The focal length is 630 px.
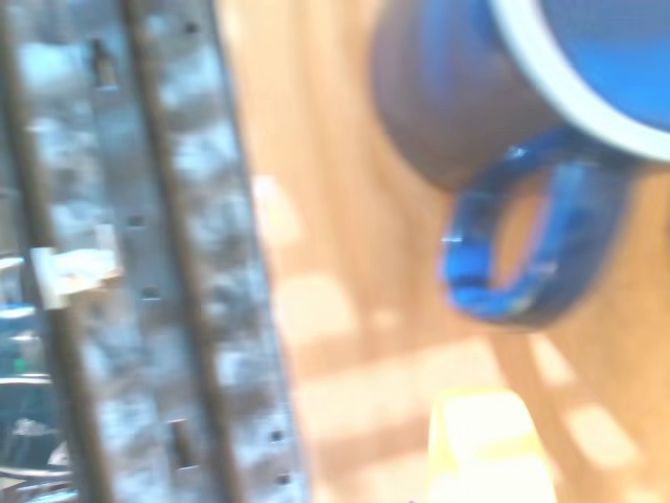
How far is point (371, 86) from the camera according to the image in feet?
0.616

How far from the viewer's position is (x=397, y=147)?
19.4 cm

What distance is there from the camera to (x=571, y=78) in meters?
0.108

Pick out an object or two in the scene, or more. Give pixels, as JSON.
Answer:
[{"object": "dark blue mug", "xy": [503, 116]}]

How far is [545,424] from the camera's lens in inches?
8.21

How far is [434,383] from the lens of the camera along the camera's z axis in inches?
7.90
